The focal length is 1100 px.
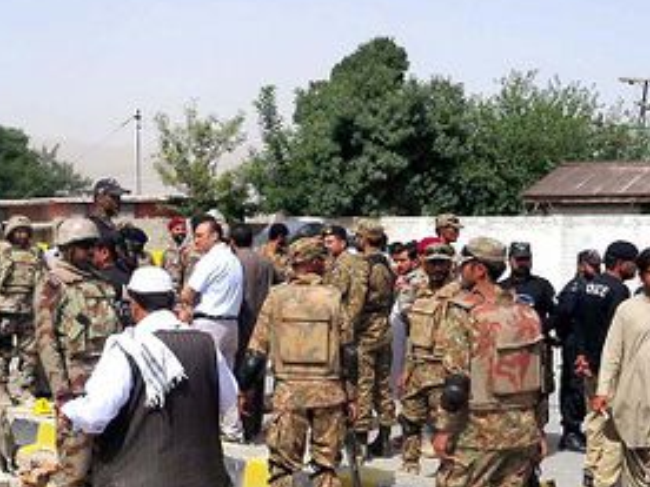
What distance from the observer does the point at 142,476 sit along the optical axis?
396 cm

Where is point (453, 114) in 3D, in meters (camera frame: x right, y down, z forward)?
(3.63, -3.67, 32.78)

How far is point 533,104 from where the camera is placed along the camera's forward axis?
46728 millimetres

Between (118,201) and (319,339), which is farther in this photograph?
(118,201)

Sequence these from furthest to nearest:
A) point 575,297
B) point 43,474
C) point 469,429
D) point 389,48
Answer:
1. point 389,48
2. point 575,297
3. point 43,474
4. point 469,429

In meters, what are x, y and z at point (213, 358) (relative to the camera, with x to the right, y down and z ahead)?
(-0.43, 0.44, 4.17)

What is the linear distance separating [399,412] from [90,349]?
315cm

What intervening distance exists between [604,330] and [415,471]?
1854 millimetres

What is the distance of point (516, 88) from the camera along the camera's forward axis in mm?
48251

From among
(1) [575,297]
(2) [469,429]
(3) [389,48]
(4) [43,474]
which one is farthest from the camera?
(3) [389,48]

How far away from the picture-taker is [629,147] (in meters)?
49.1

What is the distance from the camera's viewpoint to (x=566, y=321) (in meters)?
8.68

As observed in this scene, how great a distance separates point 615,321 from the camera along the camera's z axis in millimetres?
6682

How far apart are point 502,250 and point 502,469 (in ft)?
3.80

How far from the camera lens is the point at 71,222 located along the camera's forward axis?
5784 mm

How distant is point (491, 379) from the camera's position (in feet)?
17.0

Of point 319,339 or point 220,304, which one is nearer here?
point 319,339

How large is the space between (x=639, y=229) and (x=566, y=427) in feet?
43.2

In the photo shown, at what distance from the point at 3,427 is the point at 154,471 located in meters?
4.12

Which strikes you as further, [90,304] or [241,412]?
[241,412]

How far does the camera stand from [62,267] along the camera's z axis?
584 centimetres

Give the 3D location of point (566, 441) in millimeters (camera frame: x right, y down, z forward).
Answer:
(1999, 1658, 9307)

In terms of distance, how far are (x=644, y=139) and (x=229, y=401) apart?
48.6 m
